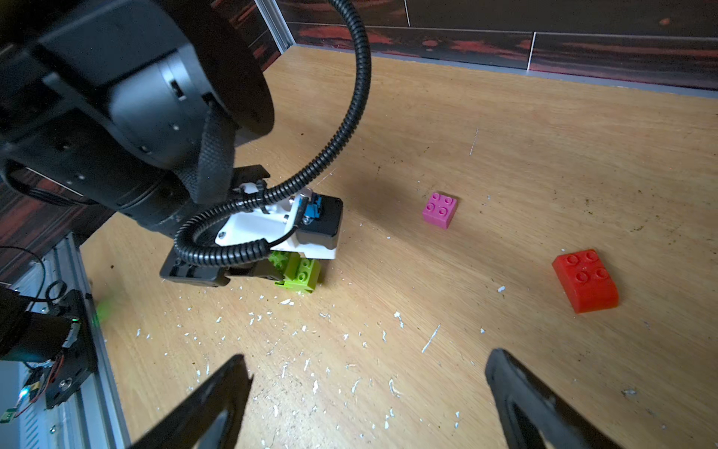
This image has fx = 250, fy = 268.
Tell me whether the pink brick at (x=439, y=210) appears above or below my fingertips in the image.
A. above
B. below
A.
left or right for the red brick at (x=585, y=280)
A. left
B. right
B.
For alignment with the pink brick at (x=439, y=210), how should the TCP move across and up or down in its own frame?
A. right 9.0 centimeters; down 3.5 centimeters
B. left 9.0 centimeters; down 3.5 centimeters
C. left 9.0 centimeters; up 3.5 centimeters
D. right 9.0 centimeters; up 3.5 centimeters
A.
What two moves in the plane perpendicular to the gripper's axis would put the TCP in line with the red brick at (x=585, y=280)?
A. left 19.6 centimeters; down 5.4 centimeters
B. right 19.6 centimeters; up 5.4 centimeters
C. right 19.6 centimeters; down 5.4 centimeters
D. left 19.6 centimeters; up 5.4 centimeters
C.
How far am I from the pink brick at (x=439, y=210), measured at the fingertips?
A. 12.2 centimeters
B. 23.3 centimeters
B.
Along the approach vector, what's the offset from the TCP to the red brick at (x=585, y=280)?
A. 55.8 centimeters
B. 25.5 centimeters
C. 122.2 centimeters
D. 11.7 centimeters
D.
